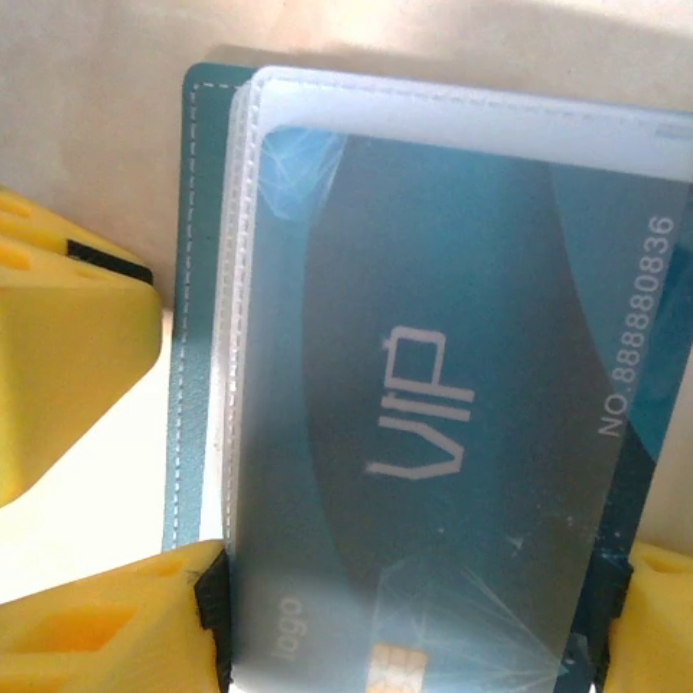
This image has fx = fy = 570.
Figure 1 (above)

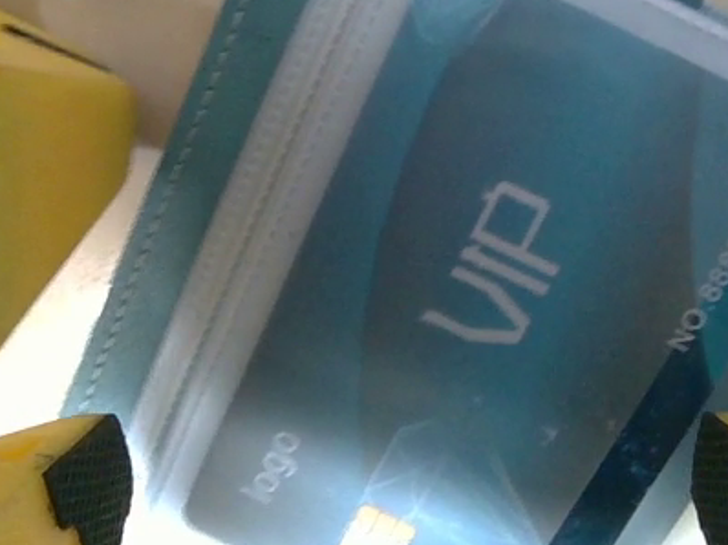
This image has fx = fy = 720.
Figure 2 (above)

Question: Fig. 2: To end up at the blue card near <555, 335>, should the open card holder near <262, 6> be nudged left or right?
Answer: Right

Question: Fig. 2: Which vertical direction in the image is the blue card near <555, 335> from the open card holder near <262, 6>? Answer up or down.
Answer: Down

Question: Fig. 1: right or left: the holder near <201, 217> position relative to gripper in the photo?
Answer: Left

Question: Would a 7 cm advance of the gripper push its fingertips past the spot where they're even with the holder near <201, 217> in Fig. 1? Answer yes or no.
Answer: Yes

